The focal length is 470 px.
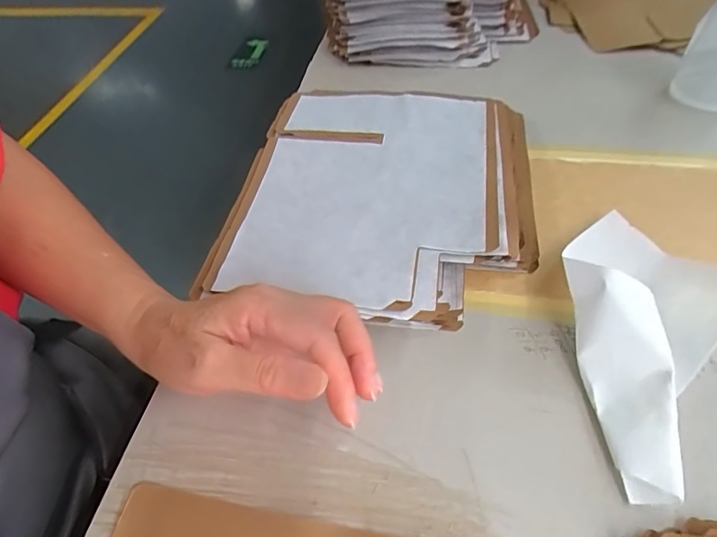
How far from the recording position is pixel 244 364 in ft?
0.765

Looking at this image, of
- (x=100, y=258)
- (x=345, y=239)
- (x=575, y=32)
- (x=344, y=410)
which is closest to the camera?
(x=344, y=410)

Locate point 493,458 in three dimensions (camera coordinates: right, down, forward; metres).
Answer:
(0.075, 0.106, 0.262)

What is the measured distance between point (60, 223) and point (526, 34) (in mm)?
523

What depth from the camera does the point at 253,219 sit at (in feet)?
1.146

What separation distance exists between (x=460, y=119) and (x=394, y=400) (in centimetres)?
25.2

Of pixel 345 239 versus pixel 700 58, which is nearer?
pixel 345 239

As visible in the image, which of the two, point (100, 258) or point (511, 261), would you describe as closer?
point (100, 258)

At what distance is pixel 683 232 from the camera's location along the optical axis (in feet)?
1.142

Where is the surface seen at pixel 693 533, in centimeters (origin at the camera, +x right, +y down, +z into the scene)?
(16.0, 12.7, 22.5)

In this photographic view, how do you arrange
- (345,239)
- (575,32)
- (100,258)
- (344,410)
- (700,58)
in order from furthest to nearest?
(575,32) > (700,58) > (345,239) > (100,258) > (344,410)

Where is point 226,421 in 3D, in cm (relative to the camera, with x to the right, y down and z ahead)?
(-8.0, 9.3, 28.5)

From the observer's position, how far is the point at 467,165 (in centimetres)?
37.2

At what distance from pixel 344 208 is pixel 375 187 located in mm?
31

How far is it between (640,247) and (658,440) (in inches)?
5.83

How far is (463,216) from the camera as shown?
0.335 metres

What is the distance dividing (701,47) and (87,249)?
21.29 inches

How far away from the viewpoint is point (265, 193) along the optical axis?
36.9 cm

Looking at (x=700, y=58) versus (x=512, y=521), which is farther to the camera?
(x=700, y=58)

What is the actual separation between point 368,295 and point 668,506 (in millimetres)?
194

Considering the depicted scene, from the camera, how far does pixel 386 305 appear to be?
0.298 m

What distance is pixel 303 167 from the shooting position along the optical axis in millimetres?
383

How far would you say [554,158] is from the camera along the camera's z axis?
413 millimetres
